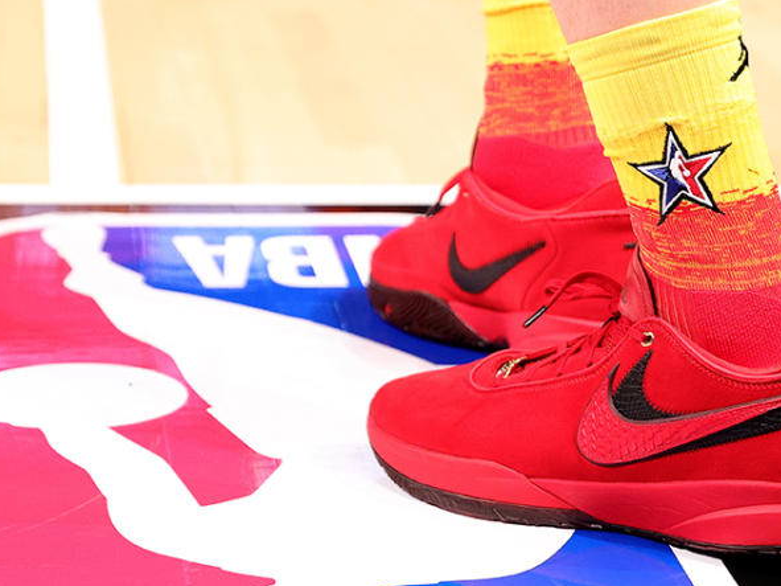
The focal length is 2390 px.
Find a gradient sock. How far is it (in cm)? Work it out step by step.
Position in the image: (701, 181)
Edges: (645, 23), (761, 364)
Span in the image = √((761 - 645)² + (364 - 23)²) = 360 px
Physical span ≈ 21.0 cm
Depth = focal length · physical span / span in the image = 2390 · 21.0 / 360 = 139.4 cm
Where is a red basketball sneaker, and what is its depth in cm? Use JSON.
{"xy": [646, 437], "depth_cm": 142.6}
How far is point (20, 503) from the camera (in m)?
1.452
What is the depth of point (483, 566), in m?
1.423
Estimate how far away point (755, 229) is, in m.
1.401
